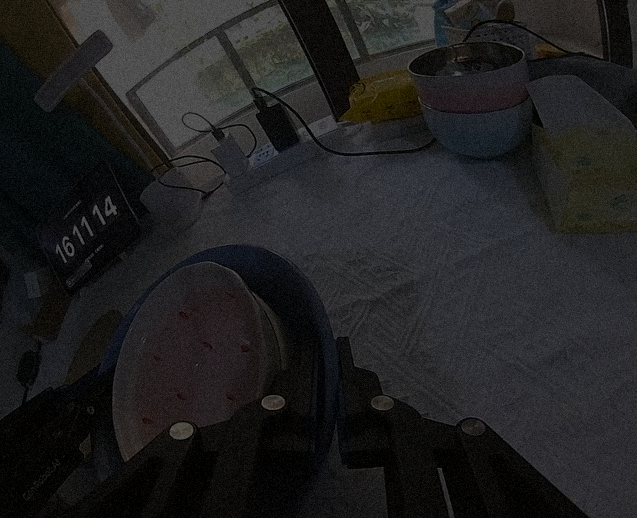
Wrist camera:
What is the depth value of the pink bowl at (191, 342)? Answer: Somewhere near 6.6 in.
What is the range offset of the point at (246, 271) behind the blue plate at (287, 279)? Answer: Around 0.9 in, I think.
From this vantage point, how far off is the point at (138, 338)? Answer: Its depth is about 6.1 in.
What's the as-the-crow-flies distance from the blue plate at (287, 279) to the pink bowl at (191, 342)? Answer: Close to 3.3 in.
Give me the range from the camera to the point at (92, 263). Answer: Roughly 17.9 in from the viewpoint.
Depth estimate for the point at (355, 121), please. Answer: The depth is 13.8 in.
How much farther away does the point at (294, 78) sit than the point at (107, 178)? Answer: 49.9 in, approximately.
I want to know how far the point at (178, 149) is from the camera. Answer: Its depth is about 76.5 in.
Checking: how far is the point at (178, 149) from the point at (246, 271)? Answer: Close to 87.2 in.
